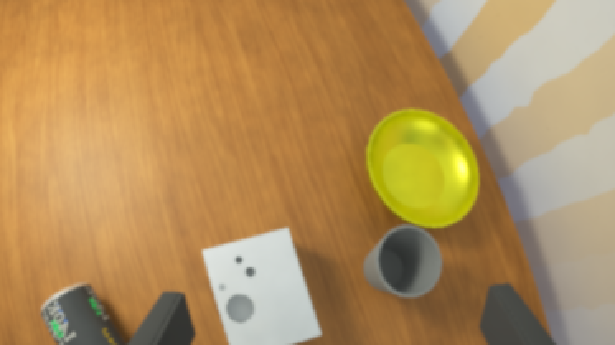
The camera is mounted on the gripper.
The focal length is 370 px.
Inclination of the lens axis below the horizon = 67°
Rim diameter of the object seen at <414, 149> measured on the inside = 16.6 cm
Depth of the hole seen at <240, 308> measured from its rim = 2.9 cm
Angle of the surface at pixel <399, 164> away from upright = 90°
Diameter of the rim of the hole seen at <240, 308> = 3.0 cm
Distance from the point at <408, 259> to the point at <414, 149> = 16.9 cm
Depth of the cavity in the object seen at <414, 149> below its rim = 4.0 cm
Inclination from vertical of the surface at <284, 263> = 90°
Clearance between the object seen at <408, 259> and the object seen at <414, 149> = 2.2 cm
